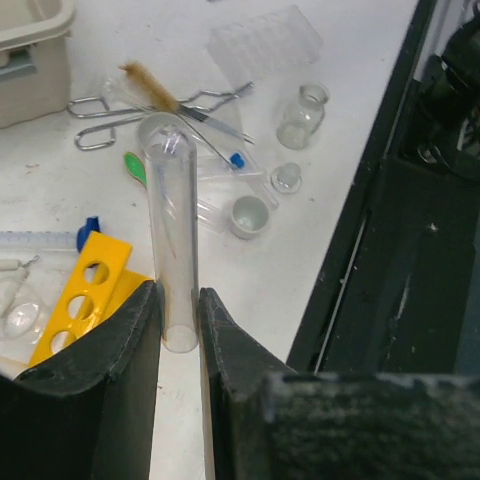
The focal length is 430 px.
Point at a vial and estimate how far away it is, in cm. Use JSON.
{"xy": [300, 114], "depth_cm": 50.1}
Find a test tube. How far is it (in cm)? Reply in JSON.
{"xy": [173, 201], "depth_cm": 10.5}
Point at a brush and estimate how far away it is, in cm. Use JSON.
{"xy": [151, 85], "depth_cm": 53.2}
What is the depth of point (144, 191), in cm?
50.4
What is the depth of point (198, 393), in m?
0.42
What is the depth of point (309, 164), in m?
0.54
